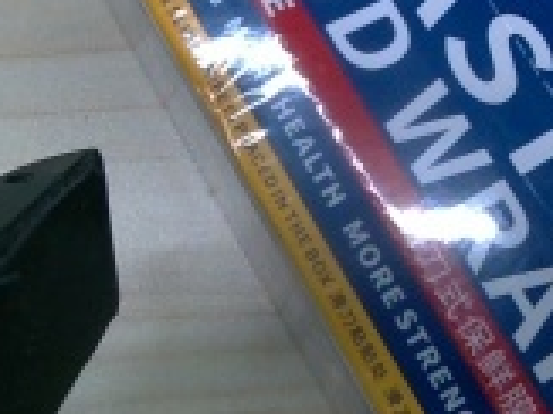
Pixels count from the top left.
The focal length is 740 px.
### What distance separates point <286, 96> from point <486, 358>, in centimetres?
approximately 3.7 cm

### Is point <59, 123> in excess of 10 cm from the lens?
yes

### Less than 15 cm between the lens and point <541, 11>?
yes

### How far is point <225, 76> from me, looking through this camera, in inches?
approximately 3.4 in

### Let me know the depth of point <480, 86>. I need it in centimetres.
approximately 8.7 cm

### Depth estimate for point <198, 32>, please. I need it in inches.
approximately 3.4 in

